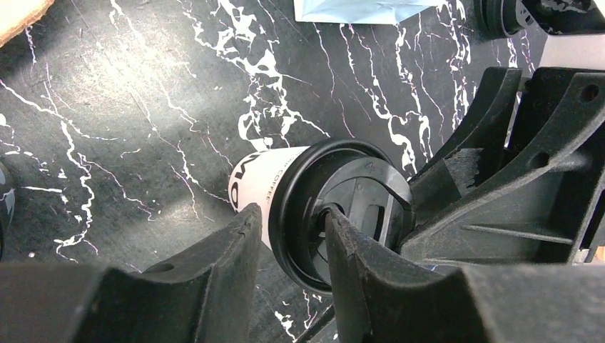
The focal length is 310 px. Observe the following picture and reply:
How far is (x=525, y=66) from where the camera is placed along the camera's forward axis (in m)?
0.47

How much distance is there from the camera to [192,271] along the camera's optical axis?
0.229 feet

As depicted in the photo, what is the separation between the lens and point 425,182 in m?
0.20

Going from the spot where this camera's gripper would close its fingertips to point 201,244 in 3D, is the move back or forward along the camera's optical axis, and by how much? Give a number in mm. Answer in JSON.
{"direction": "back", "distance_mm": 56}

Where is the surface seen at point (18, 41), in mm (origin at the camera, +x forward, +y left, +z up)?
(172, 157, 75)

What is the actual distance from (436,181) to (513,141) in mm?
51

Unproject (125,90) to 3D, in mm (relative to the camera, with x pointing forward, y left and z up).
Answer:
(202, 113, 55)

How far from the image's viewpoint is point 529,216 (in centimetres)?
15.6

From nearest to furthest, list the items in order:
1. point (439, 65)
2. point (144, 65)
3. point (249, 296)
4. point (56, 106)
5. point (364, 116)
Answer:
1. point (249, 296)
2. point (56, 106)
3. point (144, 65)
4. point (364, 116)
5. point (439, 65)

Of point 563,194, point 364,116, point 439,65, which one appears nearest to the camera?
point 563,194

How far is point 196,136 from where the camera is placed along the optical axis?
9.04 inches

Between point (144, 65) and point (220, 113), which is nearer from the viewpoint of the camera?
point (144, 65)

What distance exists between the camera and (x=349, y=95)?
300mm

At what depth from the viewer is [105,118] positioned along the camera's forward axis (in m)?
0.20

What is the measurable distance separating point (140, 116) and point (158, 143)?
0.071ft

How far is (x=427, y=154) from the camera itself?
37.5 centimetres

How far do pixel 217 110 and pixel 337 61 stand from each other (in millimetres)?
124

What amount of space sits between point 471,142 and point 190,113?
7.52 inches

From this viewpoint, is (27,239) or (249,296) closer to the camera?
(249,296)

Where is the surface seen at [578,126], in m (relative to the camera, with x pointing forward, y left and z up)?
(0.130, -0.120, 0.020)

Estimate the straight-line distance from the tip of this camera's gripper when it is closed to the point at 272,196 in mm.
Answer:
14

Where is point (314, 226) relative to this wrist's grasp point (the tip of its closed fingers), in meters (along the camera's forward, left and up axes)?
(-0.005, -0.010, -0.007)

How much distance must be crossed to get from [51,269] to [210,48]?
22.2 centimetres

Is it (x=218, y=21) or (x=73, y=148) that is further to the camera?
(x=218, y=21)

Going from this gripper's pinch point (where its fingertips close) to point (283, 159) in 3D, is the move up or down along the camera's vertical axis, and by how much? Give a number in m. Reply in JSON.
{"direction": "up", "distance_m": 0.026}

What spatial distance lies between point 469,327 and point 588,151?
0.510 feet

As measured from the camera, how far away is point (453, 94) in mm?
387
